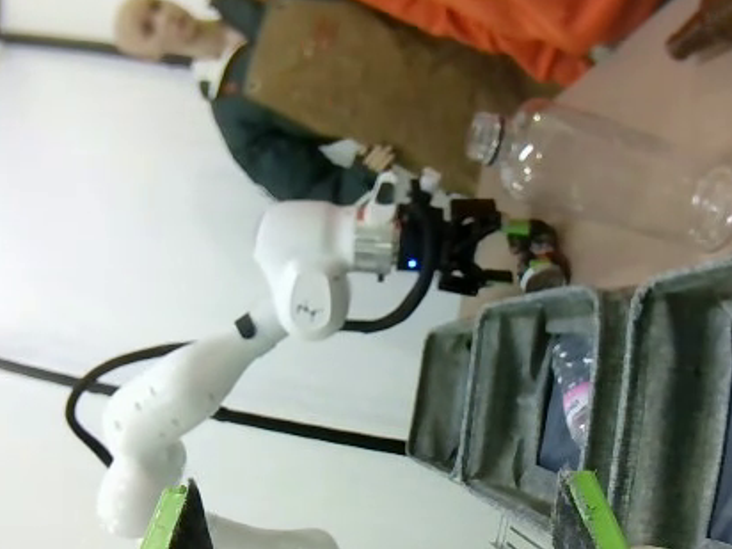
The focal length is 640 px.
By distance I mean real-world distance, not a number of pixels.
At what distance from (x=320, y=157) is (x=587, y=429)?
3.516 feet

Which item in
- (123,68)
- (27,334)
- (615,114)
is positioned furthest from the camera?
(123,68)

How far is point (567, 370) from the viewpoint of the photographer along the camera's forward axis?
27.42 inches

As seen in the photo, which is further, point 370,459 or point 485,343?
point 370,459

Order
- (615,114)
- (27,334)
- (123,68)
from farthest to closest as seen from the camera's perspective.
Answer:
1. (123,68)
2. (27,334)
3. (615,114)

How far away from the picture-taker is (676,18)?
0.609m

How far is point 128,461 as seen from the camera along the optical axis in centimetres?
72.8

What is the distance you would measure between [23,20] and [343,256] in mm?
1552

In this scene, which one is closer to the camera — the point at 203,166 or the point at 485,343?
the point at 485,343

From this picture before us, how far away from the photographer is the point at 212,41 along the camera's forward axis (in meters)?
1.425

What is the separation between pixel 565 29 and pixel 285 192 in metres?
0.808

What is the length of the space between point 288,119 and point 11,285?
2.543 ft

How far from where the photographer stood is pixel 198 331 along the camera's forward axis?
145.3 centimetres

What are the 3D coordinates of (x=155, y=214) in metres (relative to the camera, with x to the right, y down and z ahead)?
(-0.504, -0.148, 1.498)

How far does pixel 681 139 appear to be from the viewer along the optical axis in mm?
578

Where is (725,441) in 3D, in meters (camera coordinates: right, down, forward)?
(0.269, 0.121, 0.422)

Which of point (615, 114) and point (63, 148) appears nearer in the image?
point (615, 114)

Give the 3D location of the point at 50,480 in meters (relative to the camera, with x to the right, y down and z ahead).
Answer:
(-0.829, 0.532, 1.503)

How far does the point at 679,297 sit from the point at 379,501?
116.8 centimetres

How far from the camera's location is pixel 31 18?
1.675 m

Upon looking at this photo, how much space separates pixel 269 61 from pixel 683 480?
1.206 metres

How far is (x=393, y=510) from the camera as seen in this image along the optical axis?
1.480 meters

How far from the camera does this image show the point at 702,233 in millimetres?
493
